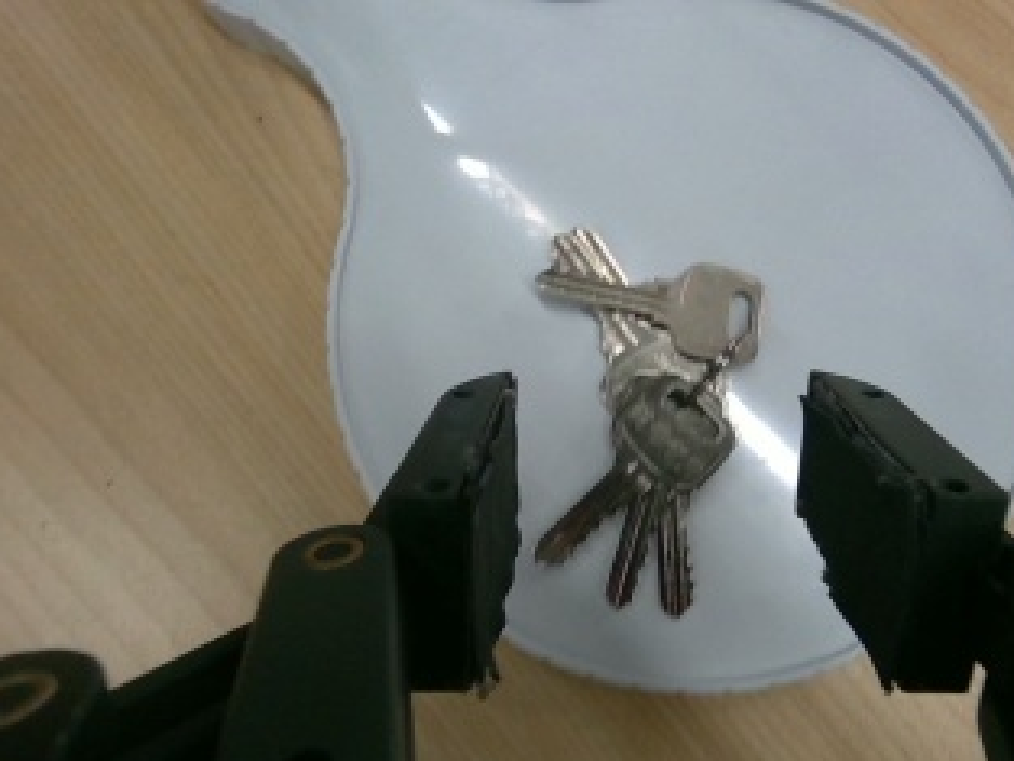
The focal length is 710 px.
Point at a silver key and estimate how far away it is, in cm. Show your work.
Pixel: (691, 302)
Opposite edges: (569, 299), (760, 315)
Apparent size = sqrt((760 - 569)**2 + (315 - 299)**2) = 192 px
Actual size ~ 4.5 cm
Depth = focal length * actual size / apparent size = 710 * 4.5 / 192 = 16.6 cm
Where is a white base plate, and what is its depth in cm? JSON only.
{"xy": [733, 131], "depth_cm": 17.4}
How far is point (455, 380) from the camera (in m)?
0.166
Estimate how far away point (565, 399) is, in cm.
16.6
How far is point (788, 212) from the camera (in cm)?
17.1
